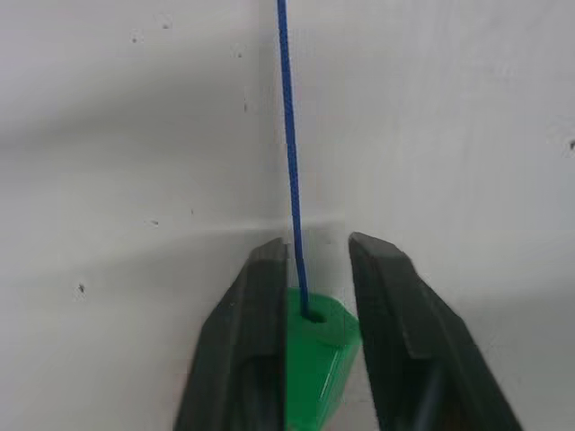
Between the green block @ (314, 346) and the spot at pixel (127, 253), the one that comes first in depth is the green block @ (314, 346).
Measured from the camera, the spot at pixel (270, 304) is 3in away.
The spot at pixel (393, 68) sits 4in from the camera.
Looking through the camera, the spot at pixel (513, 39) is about 4in away.
